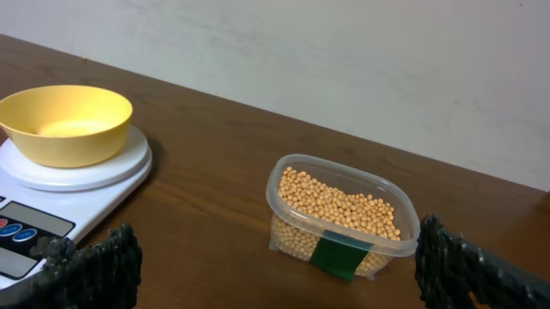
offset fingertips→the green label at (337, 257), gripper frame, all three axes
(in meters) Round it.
right by 0.06 / down by 0.14 / forward by 0.14
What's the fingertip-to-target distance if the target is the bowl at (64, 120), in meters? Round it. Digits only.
0.35
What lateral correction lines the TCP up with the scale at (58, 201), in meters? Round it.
left by 0.21
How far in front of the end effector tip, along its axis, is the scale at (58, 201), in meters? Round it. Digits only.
0.15
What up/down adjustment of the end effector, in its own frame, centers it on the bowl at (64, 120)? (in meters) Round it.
down by 0.03
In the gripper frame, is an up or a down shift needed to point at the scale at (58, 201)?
down
